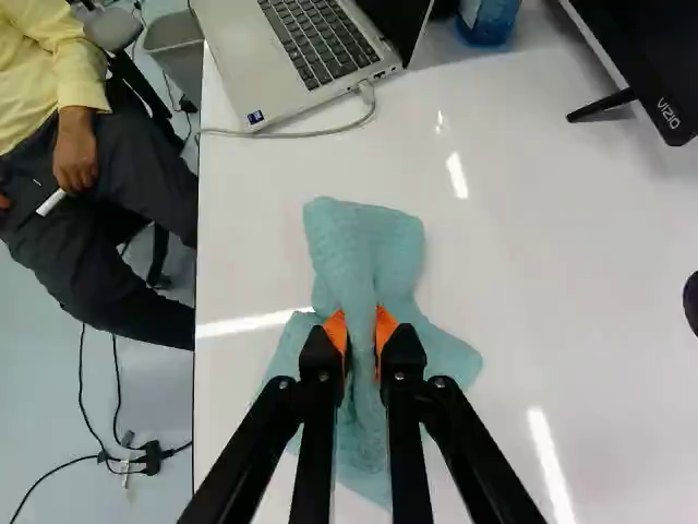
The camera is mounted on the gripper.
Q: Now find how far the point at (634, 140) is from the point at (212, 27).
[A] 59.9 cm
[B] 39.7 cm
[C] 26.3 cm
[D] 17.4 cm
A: [A] 59.9 cm
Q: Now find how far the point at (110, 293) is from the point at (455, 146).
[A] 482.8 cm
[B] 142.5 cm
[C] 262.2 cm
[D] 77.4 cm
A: [D] 77.4 cm
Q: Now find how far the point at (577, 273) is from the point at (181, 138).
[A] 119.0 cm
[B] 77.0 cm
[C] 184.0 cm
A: [C] 184.0 cm
